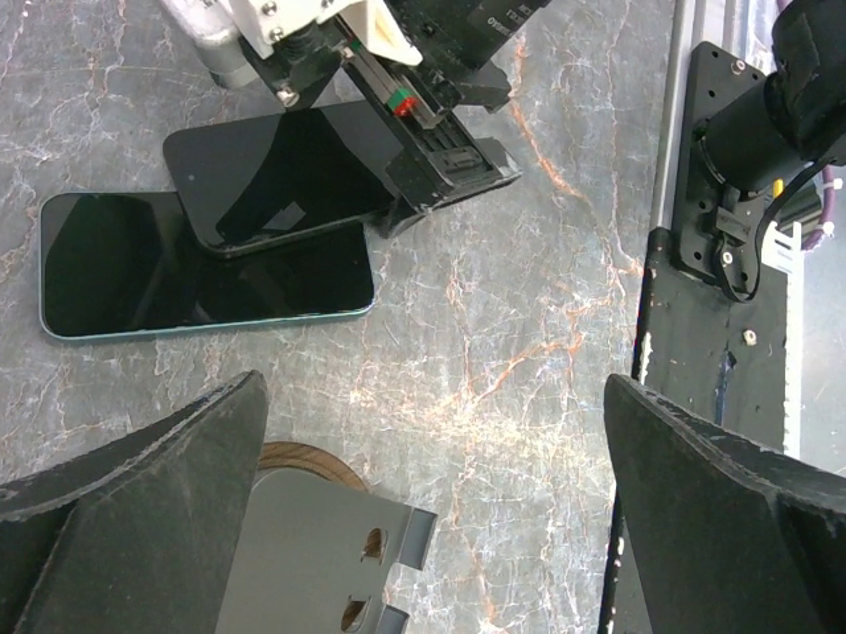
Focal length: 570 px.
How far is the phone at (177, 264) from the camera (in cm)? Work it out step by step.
Actual size ~ 14.5 cm
Endpoints: (41, 267), (367, 260)
Size in the image = sqrt((367 - 41)**2 + (267 - 260)**2) = 326 px
Depth = focal length * actual size / size in the image = 570 * 14.5 / 326 = 25.4 cm
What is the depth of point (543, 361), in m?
0.33
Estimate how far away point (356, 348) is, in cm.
29.2
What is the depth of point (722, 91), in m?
0.43
